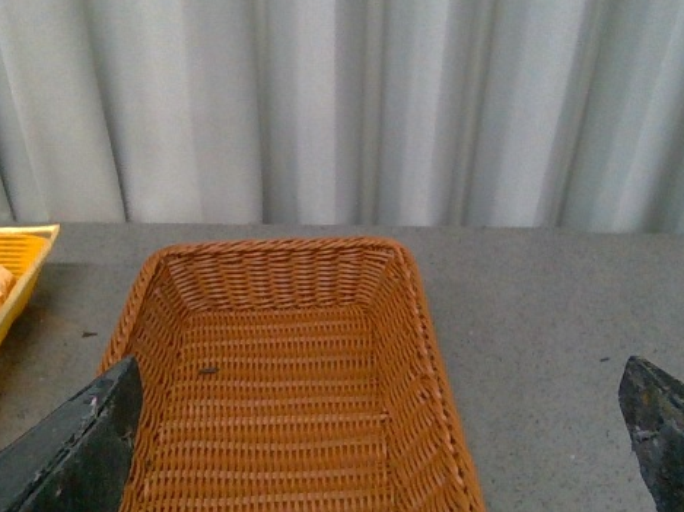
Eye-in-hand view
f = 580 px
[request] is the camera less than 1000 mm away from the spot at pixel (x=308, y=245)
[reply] yes
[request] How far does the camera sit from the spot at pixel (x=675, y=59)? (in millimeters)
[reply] around 609 mm
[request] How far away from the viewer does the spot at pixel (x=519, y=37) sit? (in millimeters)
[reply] around 623 mm
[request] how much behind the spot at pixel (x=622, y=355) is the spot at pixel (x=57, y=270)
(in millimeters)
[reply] around 99 mm
